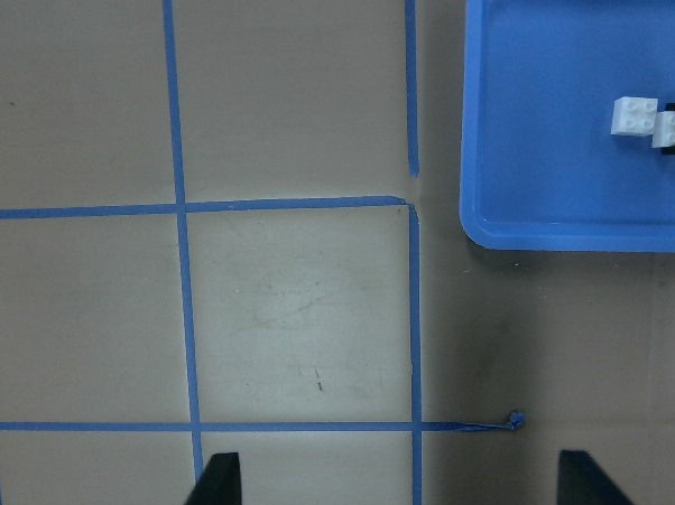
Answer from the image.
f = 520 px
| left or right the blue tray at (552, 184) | Right |
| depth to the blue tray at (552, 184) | 0.512 meters |
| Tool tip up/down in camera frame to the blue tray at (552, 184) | Up |
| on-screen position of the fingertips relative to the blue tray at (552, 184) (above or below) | Below |
